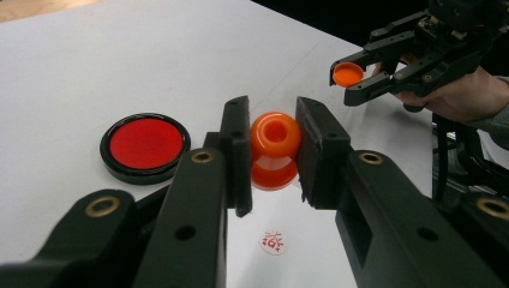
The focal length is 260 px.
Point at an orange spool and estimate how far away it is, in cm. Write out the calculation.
Location: (274, 129)
Edge pixels: (275, 112), (275, 189)
Size in the image = 189 - 112 = 77 px
True size ≈ 3.0 cm
Distance from the camera = focal length * true size / size in the image = 260 * 3.0 / 77 = 10.1 cm
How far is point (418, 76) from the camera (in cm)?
22.9
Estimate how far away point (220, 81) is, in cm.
31.0
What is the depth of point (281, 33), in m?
0.441
